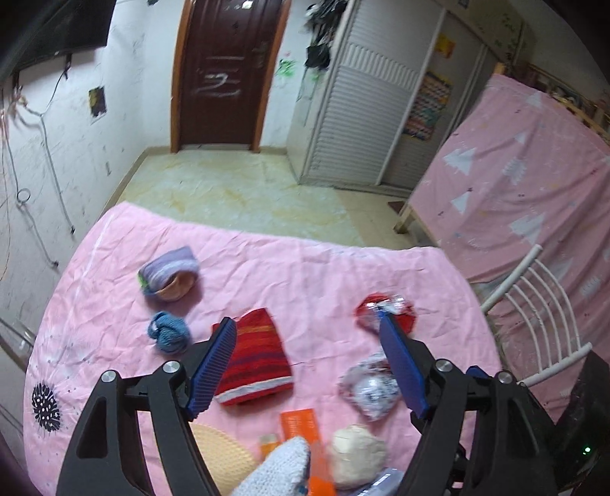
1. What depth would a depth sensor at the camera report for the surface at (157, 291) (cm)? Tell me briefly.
About 18.2 cm.
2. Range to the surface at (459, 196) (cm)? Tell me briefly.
Somewhere near 118.5 cm.
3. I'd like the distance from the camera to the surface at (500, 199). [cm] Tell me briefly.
Approximately 95.7 cm.
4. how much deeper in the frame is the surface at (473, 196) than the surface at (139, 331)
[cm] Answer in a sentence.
I'd say 93.2 cm.
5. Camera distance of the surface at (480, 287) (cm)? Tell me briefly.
106.8 cm.
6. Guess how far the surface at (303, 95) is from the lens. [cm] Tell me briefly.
Around 160.4 cm.
